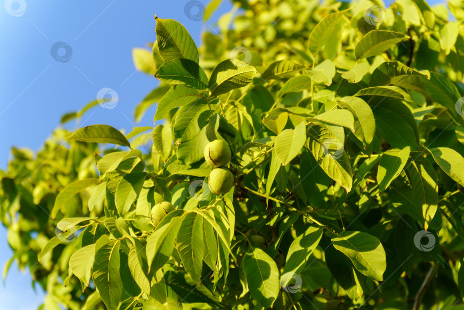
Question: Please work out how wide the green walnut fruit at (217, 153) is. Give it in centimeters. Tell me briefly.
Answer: Around 4.4 centimeters across.

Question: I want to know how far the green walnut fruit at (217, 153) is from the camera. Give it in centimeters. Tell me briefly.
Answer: About 96.1 centimeters from the camera.

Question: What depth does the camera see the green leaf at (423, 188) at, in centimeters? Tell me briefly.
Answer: Roughly 98.2 centimeters.

